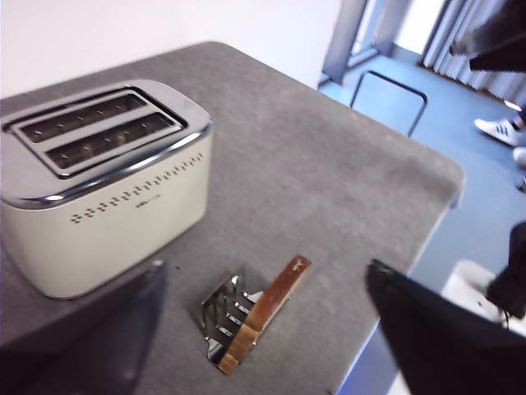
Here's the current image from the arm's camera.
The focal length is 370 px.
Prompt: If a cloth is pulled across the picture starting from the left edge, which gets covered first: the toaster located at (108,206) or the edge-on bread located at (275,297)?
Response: the toaster

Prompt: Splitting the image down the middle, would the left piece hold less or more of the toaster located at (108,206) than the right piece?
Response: more

